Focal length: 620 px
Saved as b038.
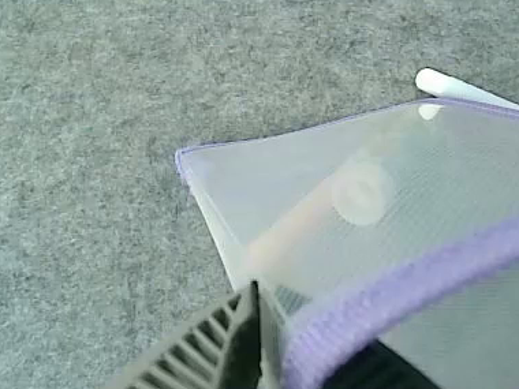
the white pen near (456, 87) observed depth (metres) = 0.30
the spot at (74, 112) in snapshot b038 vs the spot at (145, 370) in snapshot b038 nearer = spot at (145, 370) in snapshot b038
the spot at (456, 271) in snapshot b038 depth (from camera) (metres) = 0.10
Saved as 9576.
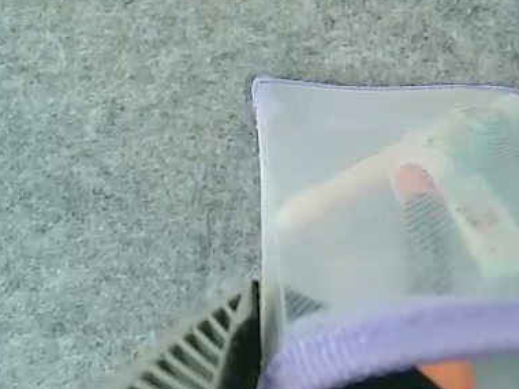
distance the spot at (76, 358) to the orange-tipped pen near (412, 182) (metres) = 0.17
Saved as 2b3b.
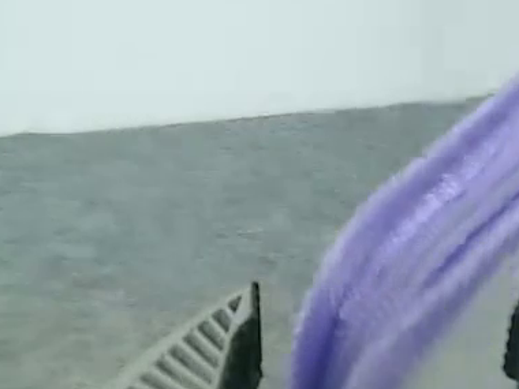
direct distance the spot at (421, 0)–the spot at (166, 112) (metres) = 0.23
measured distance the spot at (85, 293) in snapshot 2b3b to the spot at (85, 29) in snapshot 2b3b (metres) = 0.21
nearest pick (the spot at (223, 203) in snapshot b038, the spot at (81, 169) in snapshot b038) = spot at (223, 203) in snapshot b038
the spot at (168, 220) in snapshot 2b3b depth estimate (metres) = 0.42
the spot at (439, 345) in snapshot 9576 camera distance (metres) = 0.09
